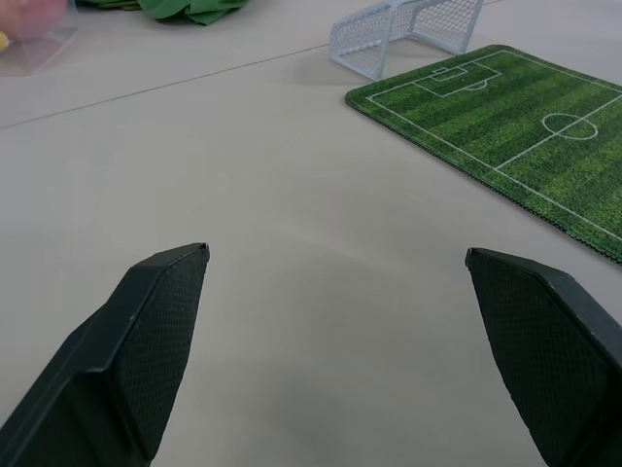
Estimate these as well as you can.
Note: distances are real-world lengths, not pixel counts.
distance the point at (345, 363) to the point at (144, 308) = 77 mm
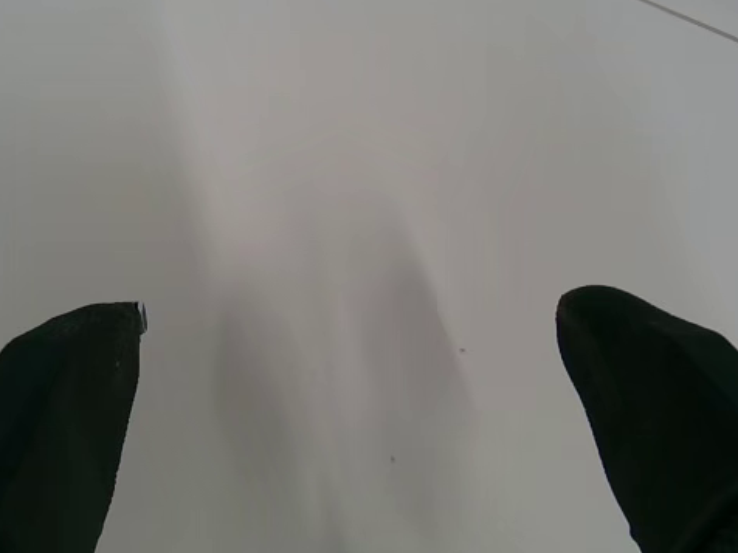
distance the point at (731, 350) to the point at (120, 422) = 80 mm
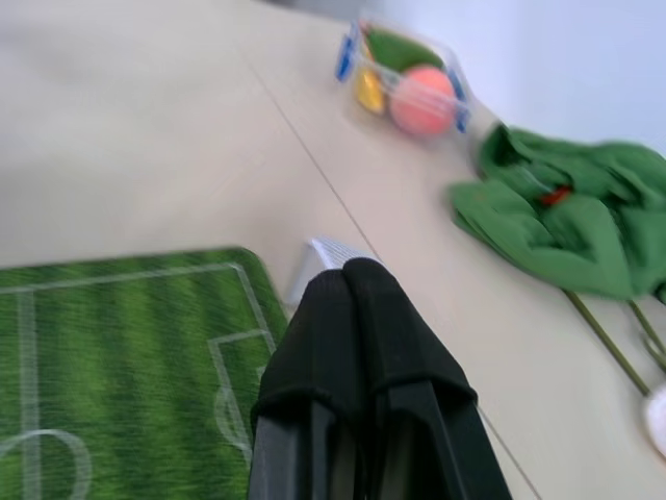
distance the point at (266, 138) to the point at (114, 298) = 214 mm
